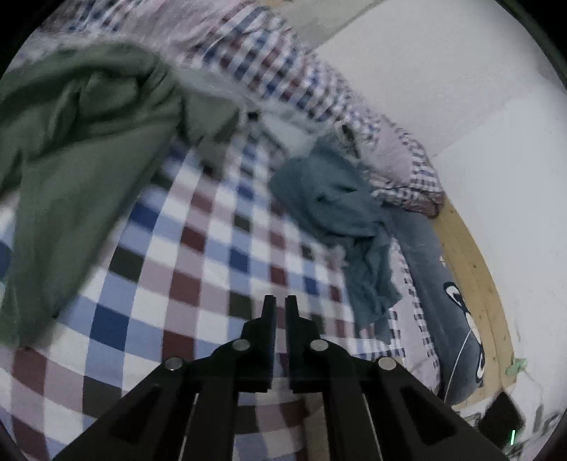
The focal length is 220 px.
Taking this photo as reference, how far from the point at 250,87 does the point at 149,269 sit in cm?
52.5

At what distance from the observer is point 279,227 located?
274mm

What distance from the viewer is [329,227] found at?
0.28m

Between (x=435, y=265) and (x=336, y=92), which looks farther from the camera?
(x=435, y=265)

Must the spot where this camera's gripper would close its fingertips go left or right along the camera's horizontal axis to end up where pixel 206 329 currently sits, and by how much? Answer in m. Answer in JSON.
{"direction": "left", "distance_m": 0.053}

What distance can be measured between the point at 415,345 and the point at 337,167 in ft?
1.73

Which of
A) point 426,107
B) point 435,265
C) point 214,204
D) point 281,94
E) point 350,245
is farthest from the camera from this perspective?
point 426,107

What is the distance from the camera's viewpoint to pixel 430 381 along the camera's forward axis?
0.42 meters

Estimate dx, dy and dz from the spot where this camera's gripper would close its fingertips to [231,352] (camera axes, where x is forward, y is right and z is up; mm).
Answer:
(-58, -17, -5)

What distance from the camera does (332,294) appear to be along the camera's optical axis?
0.918 ft

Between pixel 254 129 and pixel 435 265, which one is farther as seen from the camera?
pixel 435 265

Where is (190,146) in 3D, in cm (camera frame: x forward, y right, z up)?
(23.1, -10.9, 12.2)

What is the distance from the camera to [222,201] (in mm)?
227

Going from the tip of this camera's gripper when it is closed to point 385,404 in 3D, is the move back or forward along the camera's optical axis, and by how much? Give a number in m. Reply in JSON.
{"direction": "back", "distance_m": 0.083}

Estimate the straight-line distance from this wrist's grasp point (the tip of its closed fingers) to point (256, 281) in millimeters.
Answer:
78

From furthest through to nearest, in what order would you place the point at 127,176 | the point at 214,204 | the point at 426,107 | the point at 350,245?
the point at 426,107, the point at 350,245, the point at 214,204, the point at 127,176

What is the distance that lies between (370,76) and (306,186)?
3.358 ft

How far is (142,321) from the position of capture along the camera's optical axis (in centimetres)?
11.6

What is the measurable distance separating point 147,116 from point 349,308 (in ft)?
1.13

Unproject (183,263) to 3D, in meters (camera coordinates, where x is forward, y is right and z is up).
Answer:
(0.161, -0.076, -0.014)

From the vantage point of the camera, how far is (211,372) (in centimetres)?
6.1

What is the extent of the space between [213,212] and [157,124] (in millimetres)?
111

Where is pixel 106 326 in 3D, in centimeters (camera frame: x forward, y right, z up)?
(9.5, -10.5, -4.9)

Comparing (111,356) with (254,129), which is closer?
(111,356)

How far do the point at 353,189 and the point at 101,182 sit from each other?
33.5 cm

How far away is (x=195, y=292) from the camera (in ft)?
0.51

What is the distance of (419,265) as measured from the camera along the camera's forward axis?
2.566 ft
